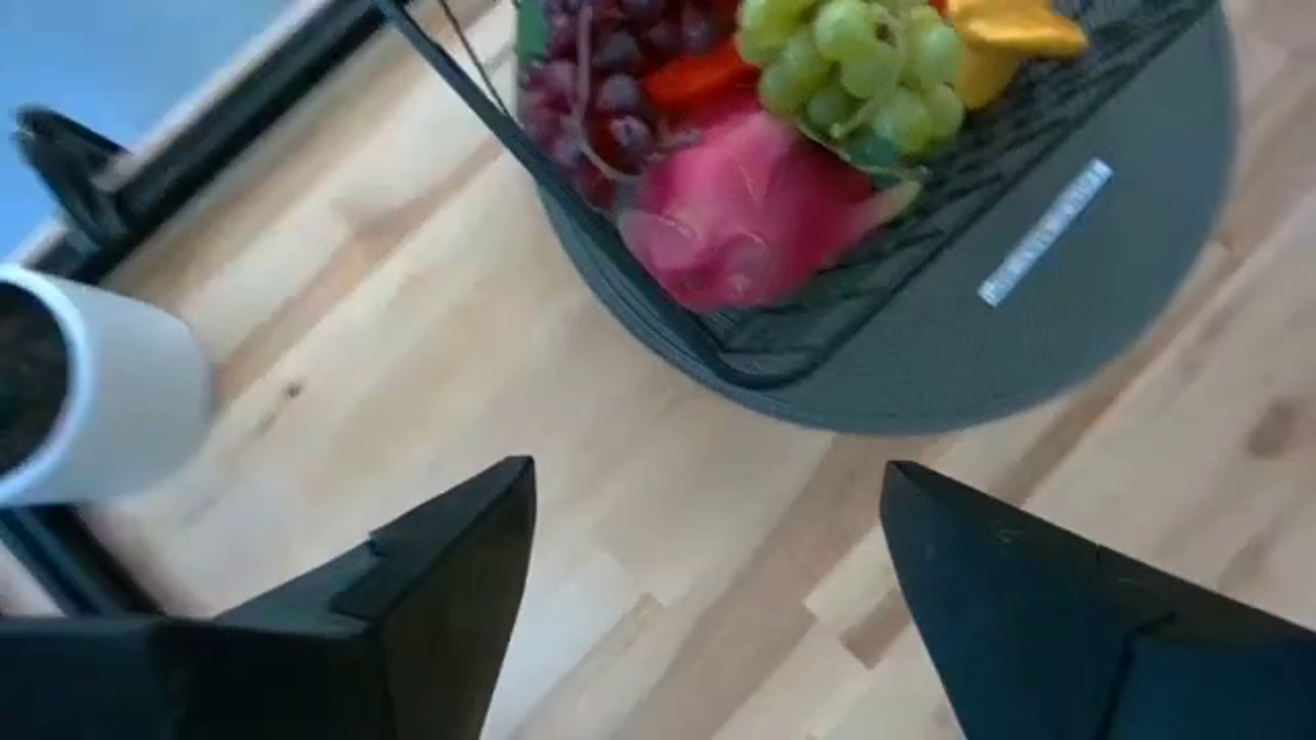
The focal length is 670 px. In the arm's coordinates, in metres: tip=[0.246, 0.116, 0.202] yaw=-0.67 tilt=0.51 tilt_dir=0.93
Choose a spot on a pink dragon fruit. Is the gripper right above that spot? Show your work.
Pink dragon fruit: pixel (751, 208)
Spot straight below the gripper: (693, 487)
Error right in the image ≈ 0.021 m
Error up in the image ≈ 0.104 m
Image right, in the arm's axes = (cos(yaw), sin(yaw)) = (cos(-0.67), sin(-0.67)) = (0.784, -0.621)
Image up, in the arm's axes = (-sin(yaw), cos(yaw)) = (0.621, 0.784)
Move = error right × image right + error up × image up = 0.021 × (0.784, -0.621) + 0.104 × (0.621, 0.784) = (0.081, 0.068) m
Goal = tip + move = (0.246, 0.116) + (0.081, 0.068) = (0.327, 0.184) m
Length of the move = √(0.081² + 0.068²) = 0.106 m
Lined up (within 0.02 m)? 0.106 ≥ 0.02, so no
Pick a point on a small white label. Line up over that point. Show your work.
Small white label: pixel (998, 286)
Spot straight below the gripper: (693, 487)
Error right in the image ≈ 0.155 m
Error up in the image ≈ 0.100 m
Image right, in the arm's axes = (cos(yaw), sin(yaw)) = (cos(-0.67), sin(-0.67)) = (0.784, -0.621)
Image up, in the arm's axes = (-sin(yaw), cos(yaw)) = (0.621, 0.784)
Move = error right × image right + error up × image up = 0.155 × (0.784, -0.621) + 0.100 × (0.621, 0.784) = (0.184, -0.018) m
Goal = tip + move = (0.246, 0.116) + (0.184, -0.018) = (0.430, 0.098) m
Length of the move = √(0.184² + (-0.018)²) = 0.185 m
Lined up to begin with (within 0.02 m)? 0.185 ≥ 0.02, so no
